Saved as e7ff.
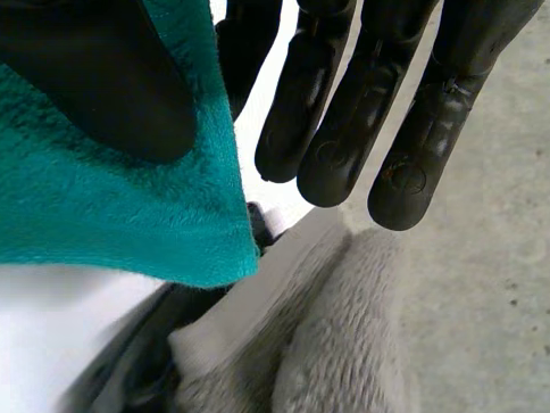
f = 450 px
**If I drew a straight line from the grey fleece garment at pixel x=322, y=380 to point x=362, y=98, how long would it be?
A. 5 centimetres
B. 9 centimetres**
B

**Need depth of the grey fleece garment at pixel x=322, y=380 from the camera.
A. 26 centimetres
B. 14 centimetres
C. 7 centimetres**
B

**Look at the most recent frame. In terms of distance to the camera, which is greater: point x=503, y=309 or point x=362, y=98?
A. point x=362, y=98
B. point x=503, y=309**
B

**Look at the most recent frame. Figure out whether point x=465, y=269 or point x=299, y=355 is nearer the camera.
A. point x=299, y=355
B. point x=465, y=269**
A

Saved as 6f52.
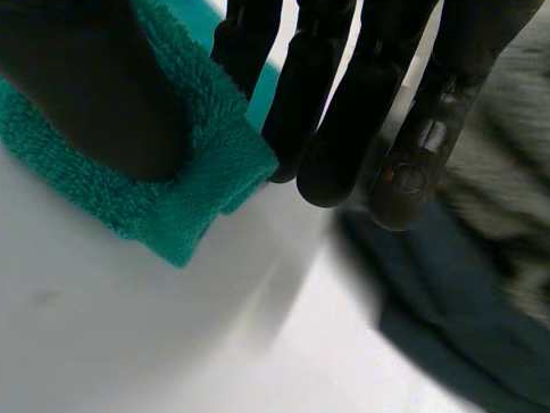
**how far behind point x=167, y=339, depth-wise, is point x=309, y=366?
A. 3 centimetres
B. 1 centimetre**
A

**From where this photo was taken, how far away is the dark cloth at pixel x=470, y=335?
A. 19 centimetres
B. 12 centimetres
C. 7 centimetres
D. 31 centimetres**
A

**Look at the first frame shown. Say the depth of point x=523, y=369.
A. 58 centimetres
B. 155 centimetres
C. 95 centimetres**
A

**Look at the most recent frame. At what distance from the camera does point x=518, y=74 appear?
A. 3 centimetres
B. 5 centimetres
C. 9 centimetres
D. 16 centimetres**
D

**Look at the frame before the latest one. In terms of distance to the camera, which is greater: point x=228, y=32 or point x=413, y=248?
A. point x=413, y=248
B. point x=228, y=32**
A

